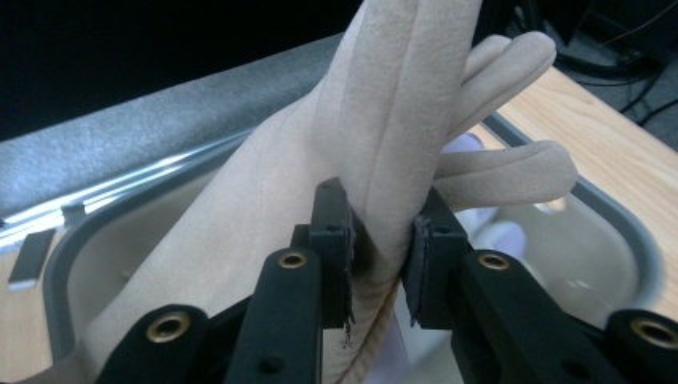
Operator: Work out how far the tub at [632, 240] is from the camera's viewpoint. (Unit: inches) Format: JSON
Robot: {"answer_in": 6.7}
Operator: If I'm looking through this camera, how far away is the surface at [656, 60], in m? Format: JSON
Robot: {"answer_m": 1.212}
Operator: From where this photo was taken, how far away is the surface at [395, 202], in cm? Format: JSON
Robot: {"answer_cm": 8.5}
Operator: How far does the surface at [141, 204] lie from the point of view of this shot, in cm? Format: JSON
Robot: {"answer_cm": 20.3}
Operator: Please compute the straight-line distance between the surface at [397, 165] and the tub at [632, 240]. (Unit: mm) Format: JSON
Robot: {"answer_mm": 161}
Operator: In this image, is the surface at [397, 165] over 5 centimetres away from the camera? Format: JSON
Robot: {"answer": true}
